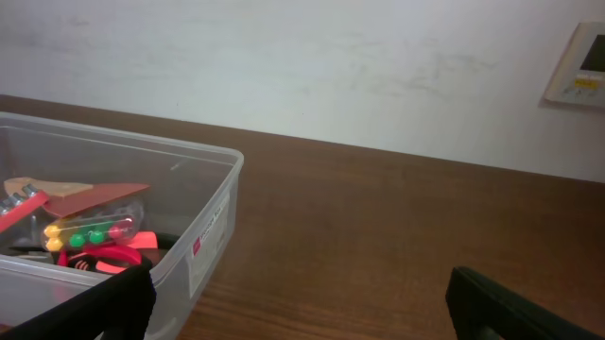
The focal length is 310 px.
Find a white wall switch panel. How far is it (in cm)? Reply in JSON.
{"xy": [578, 64], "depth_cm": 48.7}
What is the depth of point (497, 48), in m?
0.502
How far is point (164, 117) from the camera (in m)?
0.661
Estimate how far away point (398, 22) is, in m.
0.511
